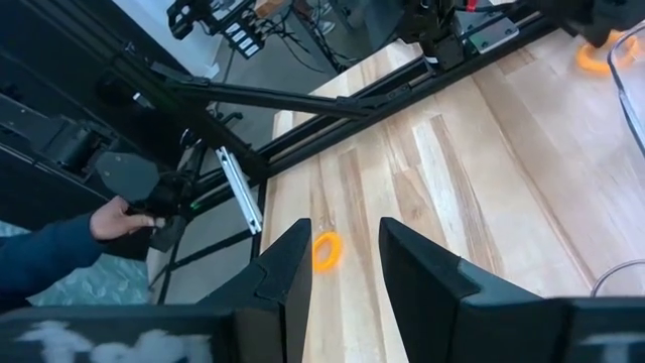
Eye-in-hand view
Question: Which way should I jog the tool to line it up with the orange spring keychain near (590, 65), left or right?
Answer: right

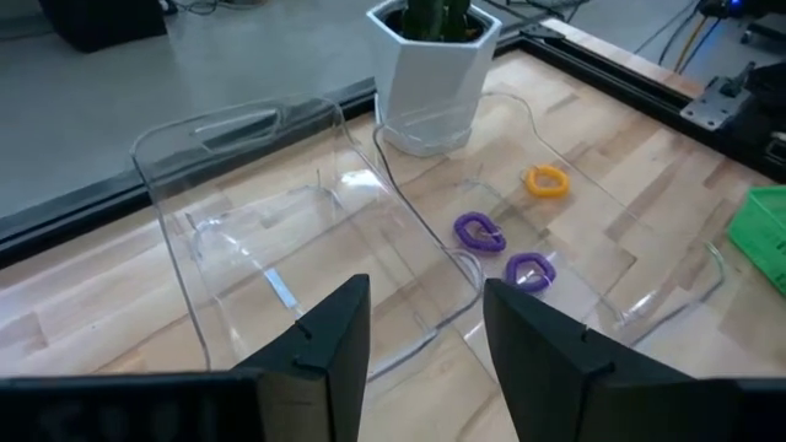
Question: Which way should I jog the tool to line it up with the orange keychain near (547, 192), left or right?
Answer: right

